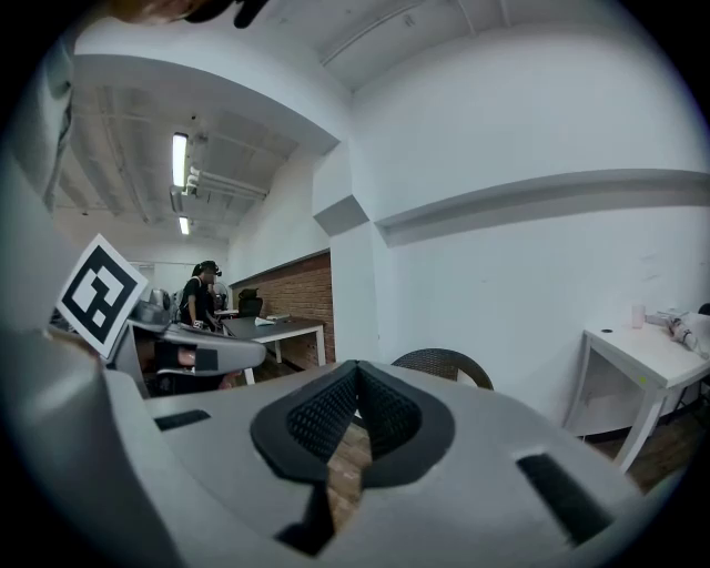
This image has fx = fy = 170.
Looking at this photo, what's the depth of the chair seen at column 444, row 361? 81.4 cm
Looking at this photo, what's the depth of the spot at column 409, row 362? 86.7 cm
Looking at this photo, what's the depth of the spot at column 377, row 286? 101.8 cm
